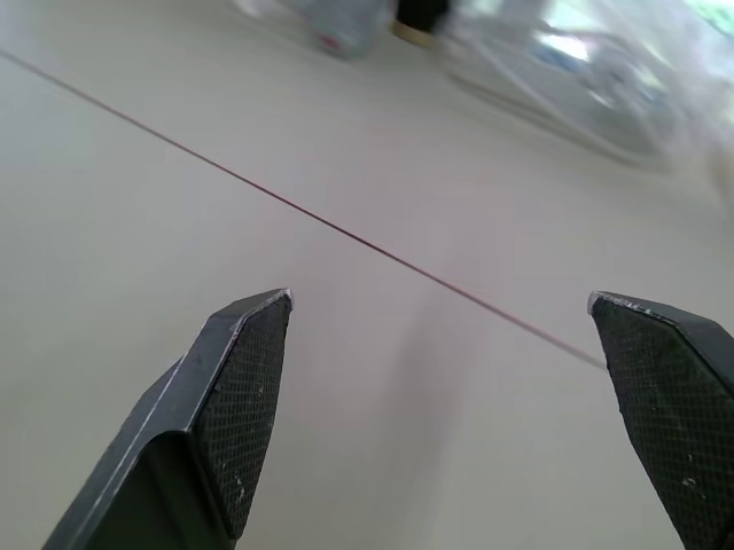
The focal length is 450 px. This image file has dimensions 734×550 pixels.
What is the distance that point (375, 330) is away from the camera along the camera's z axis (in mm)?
187

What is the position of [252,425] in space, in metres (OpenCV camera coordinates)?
(-0.018, 0.025, 0.074)

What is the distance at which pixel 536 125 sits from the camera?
35.3 cm

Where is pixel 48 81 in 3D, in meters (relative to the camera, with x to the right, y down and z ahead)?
(-0.176, -0.108, 0.251)

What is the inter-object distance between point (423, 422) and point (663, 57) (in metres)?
0.354

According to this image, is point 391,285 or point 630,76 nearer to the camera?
point 391,285

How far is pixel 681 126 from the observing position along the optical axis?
13.18 inches

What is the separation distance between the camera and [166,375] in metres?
0.063

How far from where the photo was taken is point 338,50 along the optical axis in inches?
14.16

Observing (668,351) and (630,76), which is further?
(630,76)

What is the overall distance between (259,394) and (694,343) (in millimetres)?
70

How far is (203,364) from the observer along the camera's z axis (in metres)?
0.065

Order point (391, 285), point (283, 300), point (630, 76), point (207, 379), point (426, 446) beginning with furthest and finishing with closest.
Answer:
point (630, 76), point (391, 285), point (426, 446), point (283, 300), point (207, 379)

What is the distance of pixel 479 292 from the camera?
0.216m

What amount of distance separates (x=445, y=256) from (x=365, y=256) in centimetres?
4.2

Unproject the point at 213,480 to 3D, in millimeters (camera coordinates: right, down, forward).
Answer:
(-20, 28, 60)

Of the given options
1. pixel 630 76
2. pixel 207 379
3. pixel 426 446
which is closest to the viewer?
pixel 207 379

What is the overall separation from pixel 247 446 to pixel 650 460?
66mm

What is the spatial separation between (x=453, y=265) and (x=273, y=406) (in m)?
0.155

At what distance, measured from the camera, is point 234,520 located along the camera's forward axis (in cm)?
6.6

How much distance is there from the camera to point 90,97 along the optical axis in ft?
0.818

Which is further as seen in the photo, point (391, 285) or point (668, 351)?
point (391, 285)

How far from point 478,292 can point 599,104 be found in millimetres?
223
